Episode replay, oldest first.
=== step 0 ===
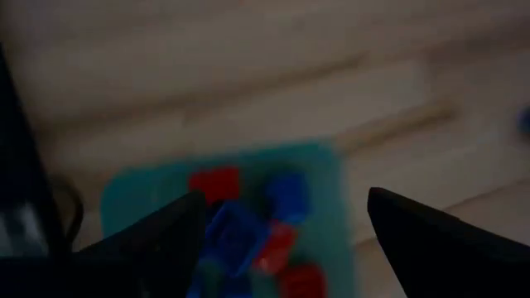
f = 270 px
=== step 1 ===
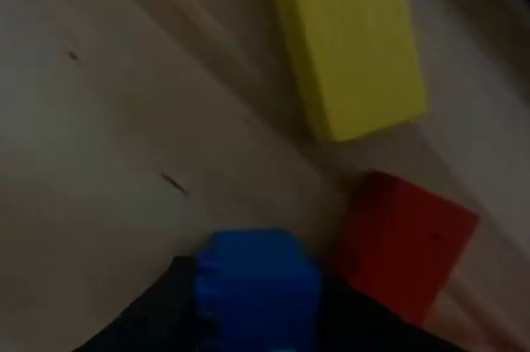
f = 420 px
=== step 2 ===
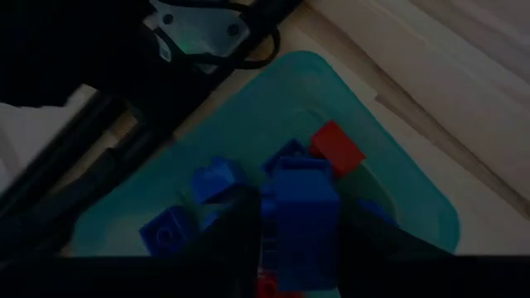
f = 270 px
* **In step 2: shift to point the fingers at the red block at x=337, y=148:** right by 1.3 inches, up by 0.0 inches
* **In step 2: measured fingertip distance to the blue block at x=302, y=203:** 1.2 inches
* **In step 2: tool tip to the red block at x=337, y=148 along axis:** 2.3 inches
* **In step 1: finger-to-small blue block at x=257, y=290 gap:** 1.2 inches
